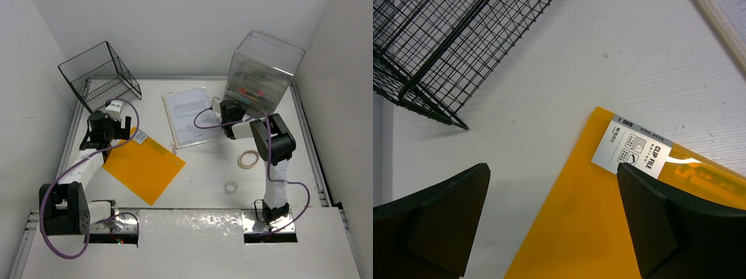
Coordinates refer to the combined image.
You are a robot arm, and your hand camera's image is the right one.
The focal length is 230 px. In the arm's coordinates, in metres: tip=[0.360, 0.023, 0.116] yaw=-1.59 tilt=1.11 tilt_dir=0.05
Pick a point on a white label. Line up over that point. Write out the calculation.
White label: at (632, 152)
Spot straight below the gripper: (572, 177)
Offset right in the picture ≈ 0.067 m
Offset up in the picture ≈ 0.025 m
Picture right, in the arm's axes = (cos(yaw), sin(yaw)) = (cos(-1.59), sin(-1.59)) = (-0.019, -1.000)
Picture up, in the arm's axes = (-sin(yaw), cos(yaw)) = (1.000, -0.019)
Move = offset right · picture right + offset up · picture up = 0.067 · (-0.019, -1.000) + 0.025 · (1.000, -0.019) = (0.024, -0.067) m
Goal = tip + move = (0.360, 0.023) + (0.024, -0.067) = (0.384, -0.044) m
Length of the move = √(0.024² + (-0.067)²) = 0.071 m
Already lined up (within 0.02 m)? 0.071 ≥ 0.02, so no
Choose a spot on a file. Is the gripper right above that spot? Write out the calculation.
File: at (606, 221)
Spot straight below the gripper: (572, 177)
Offset right in the picture ≈ 0.037 m
Offset up in the picture ≈ -0.048 m
Picture right, in the arm's axes = (cos(yaw), sin(yaw)) = (cos(-1.59), sin(-1.59)) = (-0.019, -1.000)
Picture up, in the arm's axes = (-sin(yaw), cos(yaw)) = (1.000, -0.019)
Move = offset right · picture right + offset up · picture up = 0.037 · (-0.019, -1.000) + (-0.048) · (1.000, -0.019) = (-0.049, -0.036) m
Goal = tip + move = (0.360, 0.023) + (-0.049, -0.036) = (0.311, -0.013) m
Length of the move = √((-0.049)² + (-0.036)²) = 0.061 m
Lined up (within 0.02 m)? 0.061 ≥ 0.02, so no
